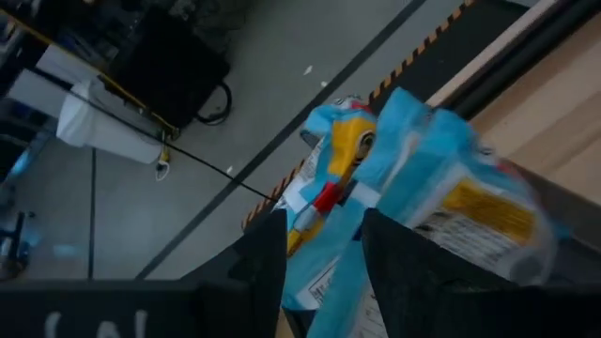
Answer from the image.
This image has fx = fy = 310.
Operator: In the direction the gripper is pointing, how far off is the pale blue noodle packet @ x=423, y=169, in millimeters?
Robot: Something like 19 mm.
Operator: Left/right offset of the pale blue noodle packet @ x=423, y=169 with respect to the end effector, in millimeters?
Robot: It comes to 38 mm right.
